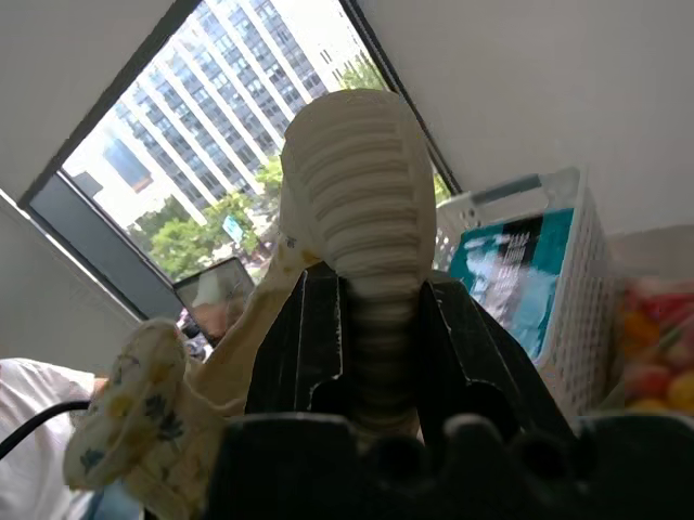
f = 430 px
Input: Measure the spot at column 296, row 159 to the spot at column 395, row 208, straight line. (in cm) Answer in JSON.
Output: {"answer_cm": 2.6}
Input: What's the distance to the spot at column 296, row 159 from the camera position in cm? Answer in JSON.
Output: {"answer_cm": 9.1}
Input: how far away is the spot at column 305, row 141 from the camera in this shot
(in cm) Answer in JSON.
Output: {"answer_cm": 8.9}
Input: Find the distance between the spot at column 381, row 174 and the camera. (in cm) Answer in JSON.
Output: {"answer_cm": 7.9}
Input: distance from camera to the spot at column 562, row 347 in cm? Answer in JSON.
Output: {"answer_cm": 30.3}
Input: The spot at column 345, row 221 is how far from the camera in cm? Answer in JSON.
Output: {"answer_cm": 8.1}
